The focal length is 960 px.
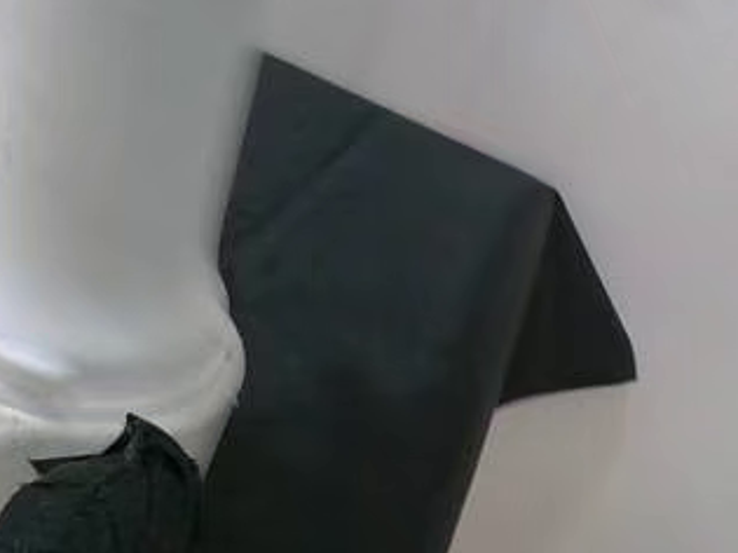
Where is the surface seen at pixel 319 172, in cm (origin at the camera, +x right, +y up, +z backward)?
(-2.0, 4.3, -40.5)

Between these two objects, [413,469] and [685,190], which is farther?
[685,190]

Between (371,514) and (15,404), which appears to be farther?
(371,514)

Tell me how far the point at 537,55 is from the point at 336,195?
0.133m

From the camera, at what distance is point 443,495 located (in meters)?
0.259

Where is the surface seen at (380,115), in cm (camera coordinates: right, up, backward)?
(0.6, 7.7, -47.5)

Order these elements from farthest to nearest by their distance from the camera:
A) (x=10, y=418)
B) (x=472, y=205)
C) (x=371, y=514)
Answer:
(x=472, y=205) > (x=371, y=514) > (x=10, y=418)

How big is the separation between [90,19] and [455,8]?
0.315 m

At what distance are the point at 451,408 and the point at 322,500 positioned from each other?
0.226 ft

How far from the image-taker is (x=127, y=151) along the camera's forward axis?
181mm

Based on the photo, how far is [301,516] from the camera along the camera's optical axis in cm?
22.9

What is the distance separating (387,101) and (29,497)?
41.6 cm

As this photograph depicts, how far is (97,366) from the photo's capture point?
195 mm

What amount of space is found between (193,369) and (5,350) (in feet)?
0.133

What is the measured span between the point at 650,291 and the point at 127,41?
1.201 ft

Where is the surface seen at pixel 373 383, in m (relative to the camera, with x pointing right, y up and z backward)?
(0.002, -0.033, -0.292)

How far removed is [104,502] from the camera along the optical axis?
0.082 m

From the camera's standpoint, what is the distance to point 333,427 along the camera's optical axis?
26.5 cm

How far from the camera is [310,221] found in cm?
36.8

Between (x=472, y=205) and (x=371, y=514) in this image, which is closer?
(x=371, y=514)

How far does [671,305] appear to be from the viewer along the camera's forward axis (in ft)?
1.581

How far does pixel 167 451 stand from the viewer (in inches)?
3.93

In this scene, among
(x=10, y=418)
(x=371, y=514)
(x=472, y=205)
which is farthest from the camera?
(x=472, y=205)
